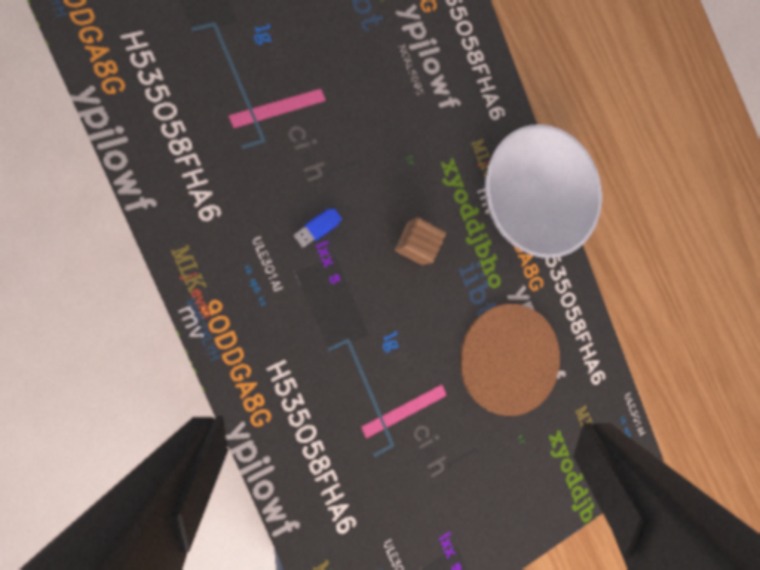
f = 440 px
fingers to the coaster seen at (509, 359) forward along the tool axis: 25 centimetres
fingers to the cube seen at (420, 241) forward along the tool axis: 25 centimetres
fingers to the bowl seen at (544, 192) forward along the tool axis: 33 centimetres
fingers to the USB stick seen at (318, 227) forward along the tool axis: 26 centimetres
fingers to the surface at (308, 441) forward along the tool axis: 18 centimetres
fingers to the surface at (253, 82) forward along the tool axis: 31 centimetres
